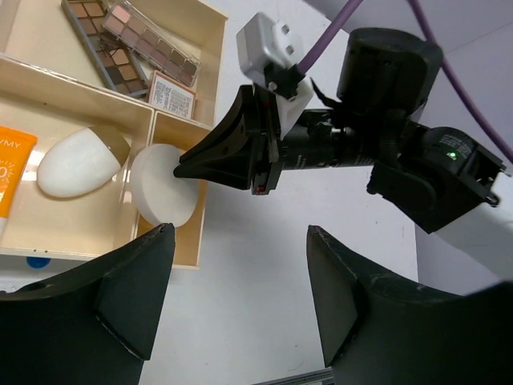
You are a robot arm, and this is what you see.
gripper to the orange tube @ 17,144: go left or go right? left
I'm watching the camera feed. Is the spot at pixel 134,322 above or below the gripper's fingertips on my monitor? below
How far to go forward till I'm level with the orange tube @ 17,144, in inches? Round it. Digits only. 6
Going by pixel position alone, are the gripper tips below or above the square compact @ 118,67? below
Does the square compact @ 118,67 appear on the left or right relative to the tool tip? left
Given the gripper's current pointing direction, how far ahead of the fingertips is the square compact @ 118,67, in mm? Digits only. 284
